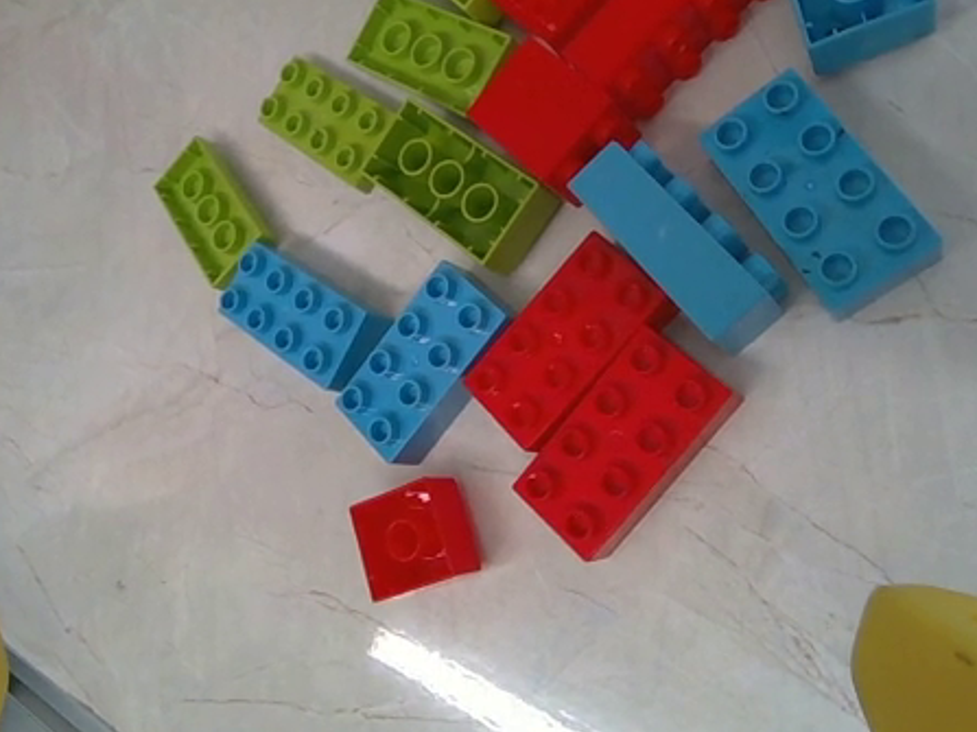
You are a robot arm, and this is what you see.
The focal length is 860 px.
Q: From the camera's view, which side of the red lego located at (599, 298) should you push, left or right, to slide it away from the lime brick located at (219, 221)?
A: Left.
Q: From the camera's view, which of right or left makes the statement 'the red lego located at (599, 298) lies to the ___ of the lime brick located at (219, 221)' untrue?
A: Left.
